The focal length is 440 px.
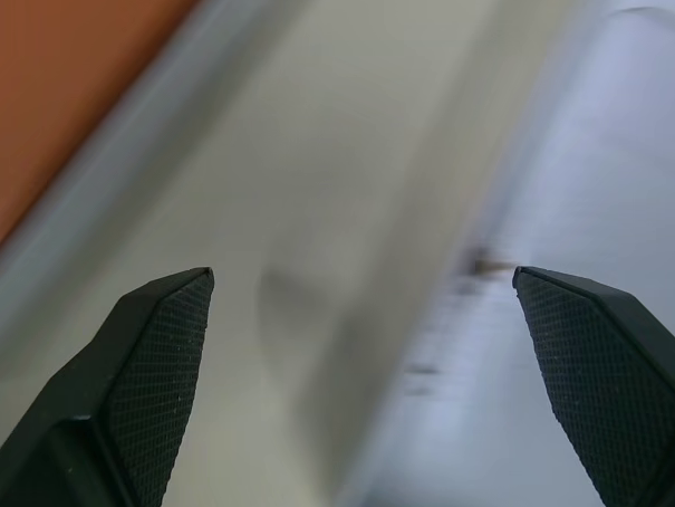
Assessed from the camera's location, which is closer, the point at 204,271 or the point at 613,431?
the point at 613,431

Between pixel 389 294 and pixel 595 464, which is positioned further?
pixel 389 294

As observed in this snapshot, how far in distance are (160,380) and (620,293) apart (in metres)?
0.08

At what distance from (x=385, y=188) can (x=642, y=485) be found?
0.09 meters

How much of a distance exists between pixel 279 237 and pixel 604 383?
0.09 metres

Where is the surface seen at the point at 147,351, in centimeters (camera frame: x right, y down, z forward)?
(-2.8, 1.5, 6.5)

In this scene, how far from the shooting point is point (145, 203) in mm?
118

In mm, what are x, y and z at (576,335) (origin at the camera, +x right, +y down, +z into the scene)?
(42, 15, 79)

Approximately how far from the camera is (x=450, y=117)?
0.14 metres

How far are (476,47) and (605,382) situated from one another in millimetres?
112

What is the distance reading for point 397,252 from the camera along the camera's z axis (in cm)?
12.7

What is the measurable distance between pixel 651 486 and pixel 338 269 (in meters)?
0.08

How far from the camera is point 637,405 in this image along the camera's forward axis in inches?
2.53

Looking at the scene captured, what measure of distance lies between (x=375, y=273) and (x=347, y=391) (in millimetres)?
33

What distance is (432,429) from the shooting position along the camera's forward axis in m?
0.11

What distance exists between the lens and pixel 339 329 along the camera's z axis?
0.403 ft

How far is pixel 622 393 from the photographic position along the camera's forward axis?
67 millimetres

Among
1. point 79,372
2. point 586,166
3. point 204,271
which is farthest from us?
point 586,166

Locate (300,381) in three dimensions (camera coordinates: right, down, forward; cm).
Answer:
(-1.0, 3.5, 12.0)

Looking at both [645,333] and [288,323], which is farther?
[288,323]

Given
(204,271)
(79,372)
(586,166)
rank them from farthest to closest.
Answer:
(586,166) > (204,271) > (79,372)

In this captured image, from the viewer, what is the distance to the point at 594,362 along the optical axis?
0.07 metres

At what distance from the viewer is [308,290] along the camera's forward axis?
0.12 m
